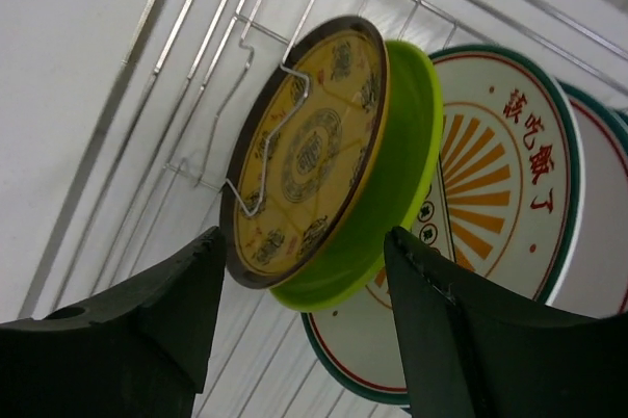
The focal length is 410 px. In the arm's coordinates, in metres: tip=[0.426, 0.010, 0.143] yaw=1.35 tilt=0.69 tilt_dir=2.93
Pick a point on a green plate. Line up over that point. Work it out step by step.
Green plate: pixel (390, 202)
Going straight down, the gripper lands at: (299, 199)
Gap right in the picture ≈ 0.037 m
Gap up in the picture ≈ 0.007 m
Picture right, in the arm's axes = (cos(yaw), sin(yaw)) = (cos(1.35), sin(1.35)) = (0.219, 0.976)
Picture up, in the arm's axes = (-sin(yaw), cos(yaw)) = (-0.976, 0.219)
Move = gap right × picture right + gap up × picture up = 0.037 × (0.219, 0.976) + 0.007 × (-0.976, 0.219) = (0.001, 0.038) m
New position = tip + move = (0.426, 0.010) + (0.001, 0.038) = (0.427, 0.048) m
Length of the move = √(0.001² + 0.038²) = 0.038 m
Lined up to begin with (within 0.02 m)? 0.038 ≥ 0.02, so no
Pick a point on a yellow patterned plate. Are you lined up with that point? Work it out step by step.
Yellow patterned plate: pixel (320, 155)
Going straight down, the gripper lands at: (299, 199)
Gap right in the picture ≈ 0.010 m
Gap up in the picture ≈ 0.022 m
Picture right, in the arm's axes = (cos(yaw), sin(yaw)) = (cos(1.35), sin(1.35)) = (0.219, 0.976)
Picture up, in the arm's axes = (-sin(yaw), cos(yaw)) = (-0.976, 0.219)
Move = gap right × picture right + gap up × picture up = 0.010 × (0.219, 0.976) + 0.022 × (-0.976, 0.219) = (-0.019, 0.015) m
New position = tip + move = (0.426, 0.010) + (-0.019, 0.015) = (0.407, 0.025) m
Length of the move = √((-0.019)² + 0.015²) = 0.024 m
Lined up (within 0.02 m)? 0.024 ≥ 0.02, so no
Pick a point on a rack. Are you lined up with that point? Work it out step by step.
Rack: pixel (168, 178)
Going straight down, the gripper lands at: (299, 199)
Gap right in the picture ≈ -0.096 m
Gap up in the picture ≈ -0.004 m
Picture right, in the arm's axes = (cos(yaw), sin(yaw)) = (cos(1.35), sin(1.35)) = (0.219, 0.976)
Picture up, in the arm's axes = (-sin(yaw), cos(yaw)) = (-0.976, 0.219)
Move = gap right × picture right + gap up × picture up = -0.096 × (0.219, 0.976) + (-0.004) × (-0.976, 0.219) = (-0.017, -0.095) m
New position = tip + move = (0.426, 0.010) + (-0.017, -0.095) = (0.409, -0.085) m
Length of the move = √((-0.017)² + (-0.095)²) = 0.097 m
Lined up (within 0.02 m)? 0.097 ≥ 0.02, so no
